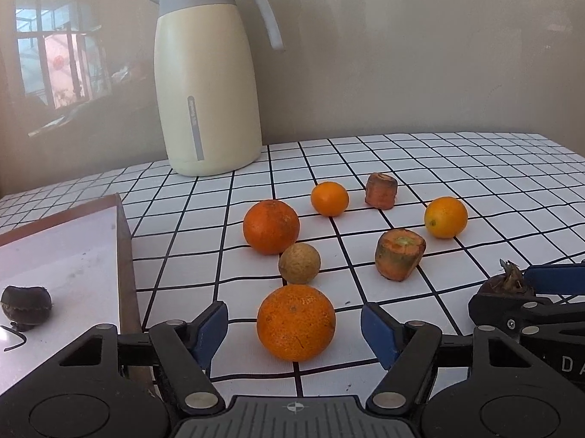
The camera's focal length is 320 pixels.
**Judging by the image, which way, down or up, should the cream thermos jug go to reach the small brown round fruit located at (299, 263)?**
Down.

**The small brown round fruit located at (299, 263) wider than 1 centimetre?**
Yep.

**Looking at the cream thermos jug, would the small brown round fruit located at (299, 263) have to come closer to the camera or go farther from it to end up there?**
Farther.

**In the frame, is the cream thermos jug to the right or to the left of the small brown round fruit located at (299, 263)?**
Left.

